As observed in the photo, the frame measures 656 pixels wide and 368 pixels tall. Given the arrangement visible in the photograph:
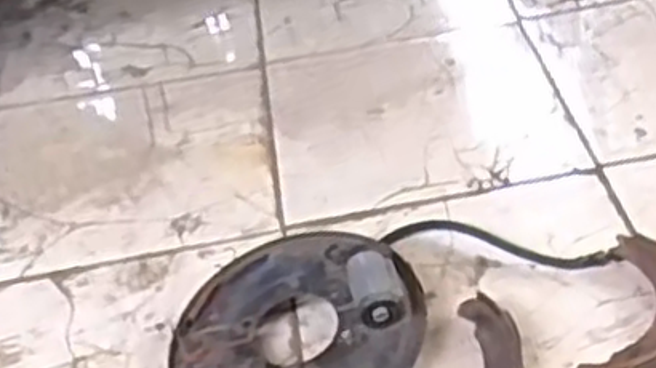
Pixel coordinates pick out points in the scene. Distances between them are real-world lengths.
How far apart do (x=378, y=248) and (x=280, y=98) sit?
1.459ft

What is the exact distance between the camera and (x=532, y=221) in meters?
1.216

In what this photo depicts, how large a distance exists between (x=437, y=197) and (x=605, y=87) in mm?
327

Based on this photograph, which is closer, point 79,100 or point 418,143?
point 418,143

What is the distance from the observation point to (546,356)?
1.049 m

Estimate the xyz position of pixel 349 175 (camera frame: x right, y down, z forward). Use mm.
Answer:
(29, -11, 1331)

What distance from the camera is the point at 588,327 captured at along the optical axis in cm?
107.2

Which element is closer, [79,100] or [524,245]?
[524,245]

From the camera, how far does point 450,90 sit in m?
1.454

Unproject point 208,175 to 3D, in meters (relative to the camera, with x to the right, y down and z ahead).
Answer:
(-0.153, -0.011, 1.379)

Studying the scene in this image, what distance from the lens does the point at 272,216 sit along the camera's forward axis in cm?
129.9

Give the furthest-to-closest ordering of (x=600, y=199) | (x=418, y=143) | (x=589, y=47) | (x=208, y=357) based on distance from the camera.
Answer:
(x=589, y=47)
(x=418, y=143)
(x=600, y=199)
(x=208, y=357)

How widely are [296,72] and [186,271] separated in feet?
1.386

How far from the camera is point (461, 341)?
3.501ft

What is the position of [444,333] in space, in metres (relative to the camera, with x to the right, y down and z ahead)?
(0.123, 0.159, 1.090)

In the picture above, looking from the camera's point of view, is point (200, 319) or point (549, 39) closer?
point (200, 319)

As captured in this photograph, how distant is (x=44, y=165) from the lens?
1463 mm

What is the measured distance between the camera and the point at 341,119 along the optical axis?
143.2 cm

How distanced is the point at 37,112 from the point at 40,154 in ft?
0.320

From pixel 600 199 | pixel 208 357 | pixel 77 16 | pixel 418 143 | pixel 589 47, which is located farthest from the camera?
pixel 77 16

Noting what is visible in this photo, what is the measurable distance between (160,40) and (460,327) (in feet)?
2.655

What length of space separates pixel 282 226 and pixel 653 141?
0.487m

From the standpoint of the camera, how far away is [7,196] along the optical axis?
141.8 centimetres
